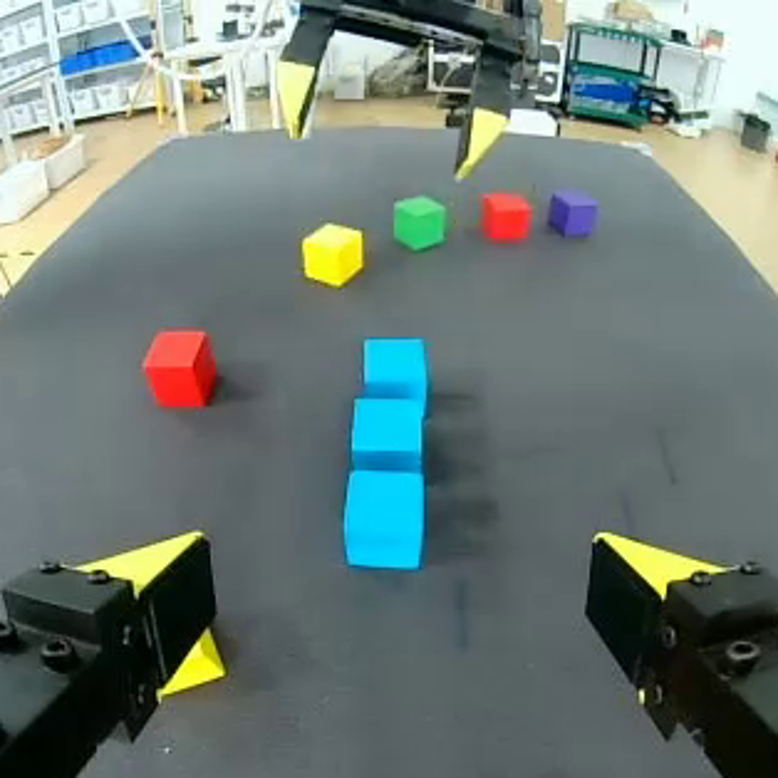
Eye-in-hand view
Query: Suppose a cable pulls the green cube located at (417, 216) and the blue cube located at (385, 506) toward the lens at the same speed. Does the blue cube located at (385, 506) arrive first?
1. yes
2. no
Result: 1
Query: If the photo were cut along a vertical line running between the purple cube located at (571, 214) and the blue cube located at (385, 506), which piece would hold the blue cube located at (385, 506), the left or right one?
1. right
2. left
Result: 2
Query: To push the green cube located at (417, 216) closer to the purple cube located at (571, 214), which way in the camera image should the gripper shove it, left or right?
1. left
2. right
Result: 2
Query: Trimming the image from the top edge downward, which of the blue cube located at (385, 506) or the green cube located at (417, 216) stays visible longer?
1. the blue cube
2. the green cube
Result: 1
